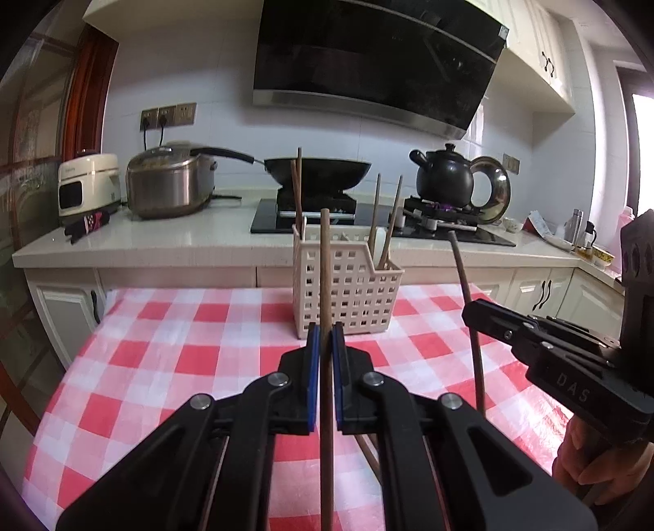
For this image, determine the depth of the spot at (235, 381).
Roughly 26.2cm.
Seen from the camera, which is farther off, the spot at (494, 152) or the spot at (154, 341)?
The spot at (494, 152) is the more distant one.
Q: distance between the spot at (494, 152) and the spot at (258, 346)?
Close to 146.6cm.
